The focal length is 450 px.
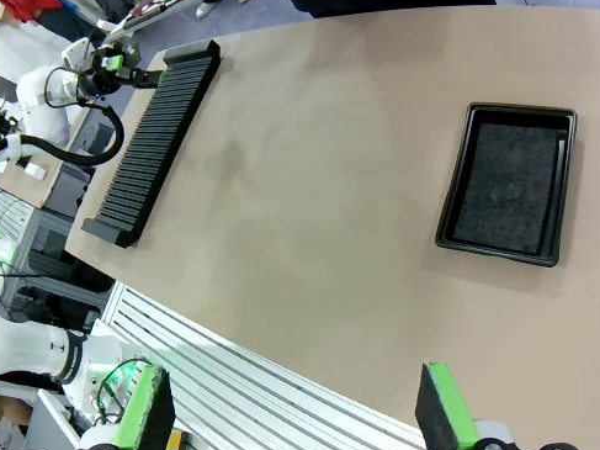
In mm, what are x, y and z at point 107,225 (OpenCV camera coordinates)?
(-400, -3, 864)

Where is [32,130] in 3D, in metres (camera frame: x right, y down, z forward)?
(-0.507, -0.188, 0.724)

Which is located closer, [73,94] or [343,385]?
[343,385]

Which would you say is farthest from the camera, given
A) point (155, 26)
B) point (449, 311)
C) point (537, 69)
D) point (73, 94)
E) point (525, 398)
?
point (155, 26)

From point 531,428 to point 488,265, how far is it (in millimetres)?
186

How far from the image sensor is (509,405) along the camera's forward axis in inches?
15.68

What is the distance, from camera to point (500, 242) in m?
0.45

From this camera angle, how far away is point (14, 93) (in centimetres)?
181.2

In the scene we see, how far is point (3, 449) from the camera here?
94.67 inches

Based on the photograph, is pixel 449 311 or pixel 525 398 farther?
pixel 449 311

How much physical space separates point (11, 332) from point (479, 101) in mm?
916

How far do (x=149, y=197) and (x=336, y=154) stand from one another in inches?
16.28

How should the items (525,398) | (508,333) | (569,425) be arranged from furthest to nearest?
(508,333) → (525,398) → (569,425)

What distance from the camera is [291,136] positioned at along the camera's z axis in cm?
71.4

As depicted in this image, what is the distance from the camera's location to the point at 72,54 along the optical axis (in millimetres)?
738

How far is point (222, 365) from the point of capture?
81.1 cm

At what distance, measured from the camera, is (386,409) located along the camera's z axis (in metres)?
0.47

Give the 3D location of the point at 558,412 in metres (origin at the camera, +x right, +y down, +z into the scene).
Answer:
(0.265, 0.185, 0.366)

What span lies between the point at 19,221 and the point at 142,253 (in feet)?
4.58

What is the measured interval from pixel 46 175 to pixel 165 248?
134.5 centimetres

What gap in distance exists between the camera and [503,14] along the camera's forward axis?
56.6cm

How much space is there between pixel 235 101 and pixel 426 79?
38.5 centimetres

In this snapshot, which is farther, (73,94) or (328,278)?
(73,94)
